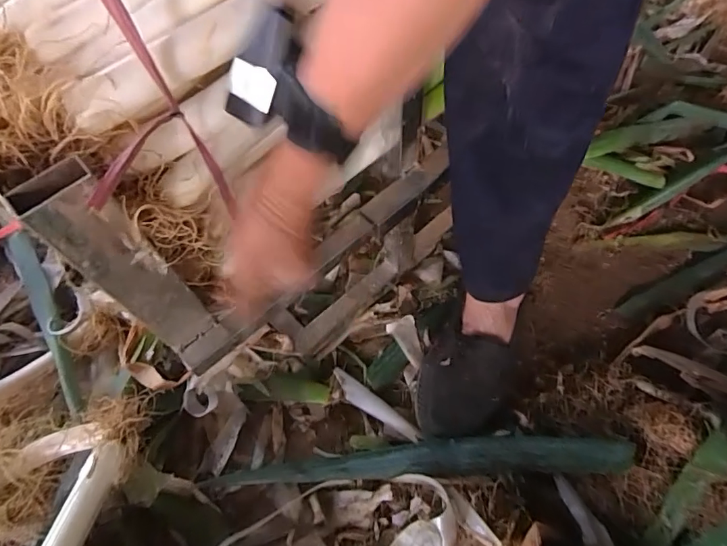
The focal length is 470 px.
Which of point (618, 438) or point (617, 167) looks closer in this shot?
point (618, 438)

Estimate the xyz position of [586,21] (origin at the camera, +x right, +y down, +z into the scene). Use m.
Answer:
(0.135, -0.152, 0.283)

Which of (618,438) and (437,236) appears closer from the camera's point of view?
(618,438)

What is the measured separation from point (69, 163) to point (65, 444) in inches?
11.79

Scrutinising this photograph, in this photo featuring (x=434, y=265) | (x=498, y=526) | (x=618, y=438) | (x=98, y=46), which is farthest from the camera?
(x=434, y=265)

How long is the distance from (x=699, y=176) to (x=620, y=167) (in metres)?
0.098

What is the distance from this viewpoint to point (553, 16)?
0.280 meters

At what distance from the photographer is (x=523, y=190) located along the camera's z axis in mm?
379

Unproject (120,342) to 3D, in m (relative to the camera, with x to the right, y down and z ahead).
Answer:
(-0.282, 0.080, 0.543)

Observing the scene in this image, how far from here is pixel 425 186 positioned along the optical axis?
430 millimetres

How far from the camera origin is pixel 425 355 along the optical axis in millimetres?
542

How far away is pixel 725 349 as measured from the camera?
1.761 ft

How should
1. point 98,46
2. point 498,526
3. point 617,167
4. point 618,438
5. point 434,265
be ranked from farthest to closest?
point 617,167 → point 434,265 → point 618,438 → point 498,526 → point 98,46

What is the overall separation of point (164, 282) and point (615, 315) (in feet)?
1.683

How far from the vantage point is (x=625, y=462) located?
0.460 metres

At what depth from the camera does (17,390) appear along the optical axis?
0.508 meters

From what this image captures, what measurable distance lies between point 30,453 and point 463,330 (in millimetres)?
431

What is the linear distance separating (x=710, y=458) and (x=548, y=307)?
22.1cm

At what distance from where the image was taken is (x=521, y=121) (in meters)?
0.338

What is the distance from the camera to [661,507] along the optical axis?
431mm

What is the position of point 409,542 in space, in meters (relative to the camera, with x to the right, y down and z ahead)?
(0.043, 0.251, 0.436)

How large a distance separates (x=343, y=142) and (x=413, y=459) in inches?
13.61

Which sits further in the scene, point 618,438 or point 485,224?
point 618,438
